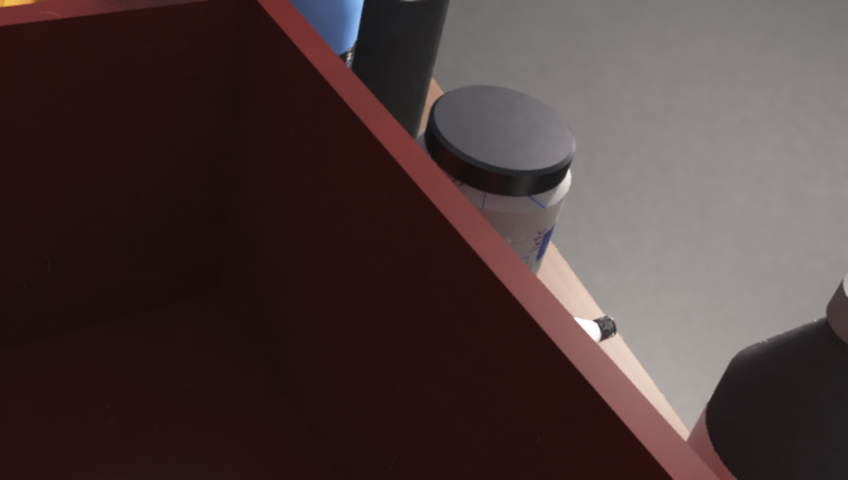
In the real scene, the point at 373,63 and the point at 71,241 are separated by 19.9cm, point to point.
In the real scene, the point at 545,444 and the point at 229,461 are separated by 18.2cm, point to point.
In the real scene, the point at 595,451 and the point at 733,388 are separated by 8.5cm, point to point.
